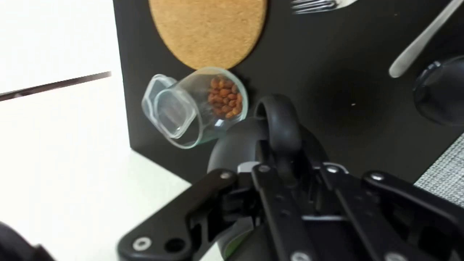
Tell me if the looped handle is wider than 4 centimeters. Answer: No
What's the z-distance of the looped handle from the camera, in centimetres? Round it. Just the number. Answer: 16
